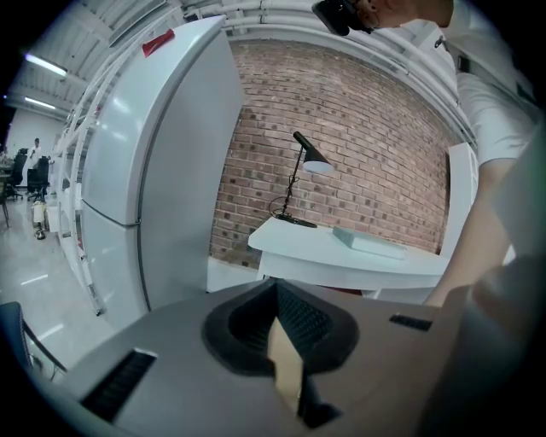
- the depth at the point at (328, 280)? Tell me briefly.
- The point at (328, 280) has a depth from the camera of 259mm.
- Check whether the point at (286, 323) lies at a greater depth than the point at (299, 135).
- Nope
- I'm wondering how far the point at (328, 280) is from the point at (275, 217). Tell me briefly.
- A string stretched from the point at (275, 217) to the point at (328, 280) would measure 453mm.
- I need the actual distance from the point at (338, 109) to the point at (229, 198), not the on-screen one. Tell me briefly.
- The straight-line distance between the point at (338, 109) and the point at (229, 198) is 1012mm.
